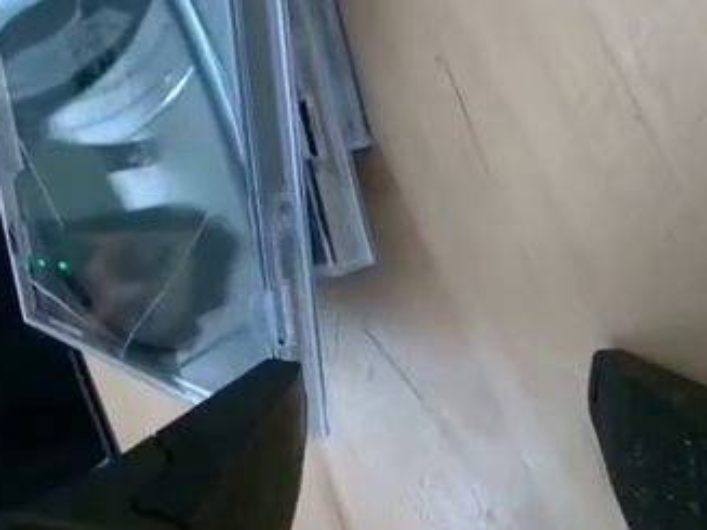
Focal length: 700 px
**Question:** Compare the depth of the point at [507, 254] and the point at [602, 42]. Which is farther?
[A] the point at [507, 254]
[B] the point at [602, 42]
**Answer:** A

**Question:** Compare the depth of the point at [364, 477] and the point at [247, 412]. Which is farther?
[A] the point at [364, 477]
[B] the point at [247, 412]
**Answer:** A

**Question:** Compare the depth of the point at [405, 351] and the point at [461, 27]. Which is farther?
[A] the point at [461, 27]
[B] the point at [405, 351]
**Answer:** B

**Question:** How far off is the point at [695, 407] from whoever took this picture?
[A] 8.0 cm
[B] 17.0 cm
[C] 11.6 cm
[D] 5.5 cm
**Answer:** A

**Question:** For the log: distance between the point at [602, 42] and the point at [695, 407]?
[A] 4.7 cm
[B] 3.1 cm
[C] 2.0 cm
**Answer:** A

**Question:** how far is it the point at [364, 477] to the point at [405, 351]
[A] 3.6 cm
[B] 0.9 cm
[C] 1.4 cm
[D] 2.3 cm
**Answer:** A

